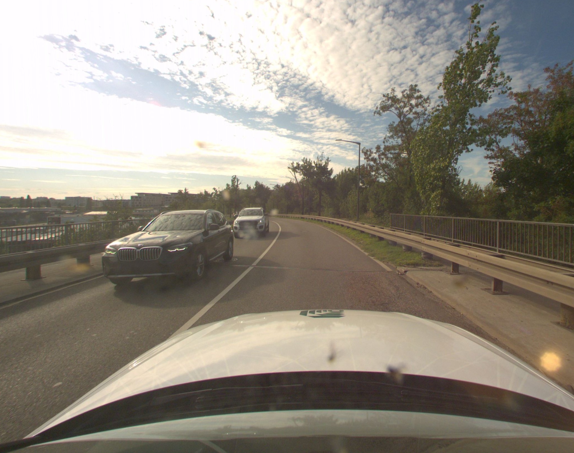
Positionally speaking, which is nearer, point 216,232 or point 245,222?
point 216,232

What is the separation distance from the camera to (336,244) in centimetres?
1150

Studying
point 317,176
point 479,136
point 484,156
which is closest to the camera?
point 479,136

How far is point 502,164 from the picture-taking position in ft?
36.5

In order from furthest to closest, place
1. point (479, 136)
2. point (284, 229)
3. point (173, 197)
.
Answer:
point (173, 197) > point (284, 229) > point (479, 136)

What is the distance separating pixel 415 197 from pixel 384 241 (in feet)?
29.5

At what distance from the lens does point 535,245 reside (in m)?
7.18

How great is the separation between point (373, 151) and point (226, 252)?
13.7 metres

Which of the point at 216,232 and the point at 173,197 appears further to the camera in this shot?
the point at 173,197

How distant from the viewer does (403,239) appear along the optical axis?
7513 millimetres

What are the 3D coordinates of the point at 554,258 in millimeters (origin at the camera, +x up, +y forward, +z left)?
(-788, 5865, -6462)

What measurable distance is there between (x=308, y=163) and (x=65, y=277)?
2960cm

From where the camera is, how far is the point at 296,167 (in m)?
33.0

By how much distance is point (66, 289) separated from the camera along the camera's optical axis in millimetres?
6343

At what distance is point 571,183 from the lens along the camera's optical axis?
9.75 m

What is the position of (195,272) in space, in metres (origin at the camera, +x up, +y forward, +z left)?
(-0.99, 6.30, 1.99)

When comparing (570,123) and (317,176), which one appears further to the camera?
(317,176)

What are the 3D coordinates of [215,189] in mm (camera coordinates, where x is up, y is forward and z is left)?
(10262, 76509, 19216)

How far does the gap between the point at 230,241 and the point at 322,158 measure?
26.8 metres

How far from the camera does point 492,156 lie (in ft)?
45.6

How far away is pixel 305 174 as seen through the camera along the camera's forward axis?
33.4 m

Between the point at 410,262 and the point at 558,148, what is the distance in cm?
876

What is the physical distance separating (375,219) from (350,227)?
4939 mm
